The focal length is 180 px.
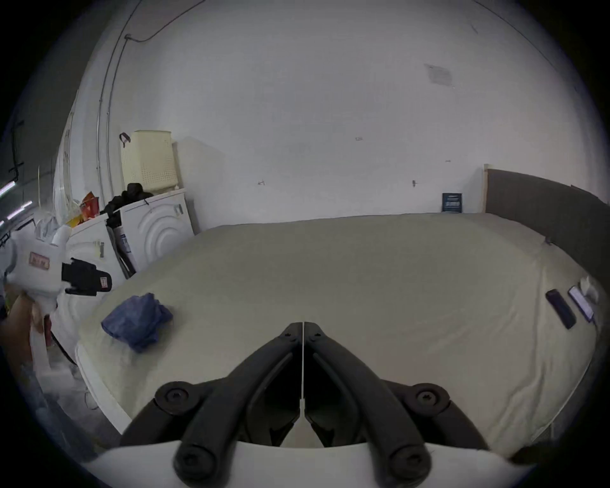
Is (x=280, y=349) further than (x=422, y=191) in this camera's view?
No

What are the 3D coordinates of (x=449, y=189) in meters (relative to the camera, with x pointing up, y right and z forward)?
(0.362, 0.957, 0.910)

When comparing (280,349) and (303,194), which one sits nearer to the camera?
(280,349)

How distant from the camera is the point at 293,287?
1.428 feet

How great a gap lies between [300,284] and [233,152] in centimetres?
107.0

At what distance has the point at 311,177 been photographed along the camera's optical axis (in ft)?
3.465

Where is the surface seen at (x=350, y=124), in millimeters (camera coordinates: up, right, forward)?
(706, 266, 895)

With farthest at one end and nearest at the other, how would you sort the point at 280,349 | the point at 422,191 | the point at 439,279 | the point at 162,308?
the point at 422,191 > the point at 439,279 > the point at 162,308 > the point at 280,349

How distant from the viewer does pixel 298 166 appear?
3.419ft

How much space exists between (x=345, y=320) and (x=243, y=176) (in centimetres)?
112.1

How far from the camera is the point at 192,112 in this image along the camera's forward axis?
975 millimetres

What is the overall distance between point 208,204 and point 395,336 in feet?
4.622

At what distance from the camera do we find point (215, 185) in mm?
1176

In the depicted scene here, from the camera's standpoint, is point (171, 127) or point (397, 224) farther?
point (171, 127)

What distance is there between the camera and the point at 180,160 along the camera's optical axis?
3.742 ft

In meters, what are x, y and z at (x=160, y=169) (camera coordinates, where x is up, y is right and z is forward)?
(0.536, -1.034, 0.953)

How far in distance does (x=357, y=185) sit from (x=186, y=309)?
1.038 m

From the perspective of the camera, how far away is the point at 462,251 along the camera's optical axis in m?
0.457

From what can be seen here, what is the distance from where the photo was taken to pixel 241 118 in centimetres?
96.7

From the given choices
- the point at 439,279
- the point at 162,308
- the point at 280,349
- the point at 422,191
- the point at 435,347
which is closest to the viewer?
the point at 280,349

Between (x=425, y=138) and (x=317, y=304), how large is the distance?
116.1 centimetres

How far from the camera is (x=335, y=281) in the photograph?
43.5 cm

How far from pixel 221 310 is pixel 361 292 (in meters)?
0.322
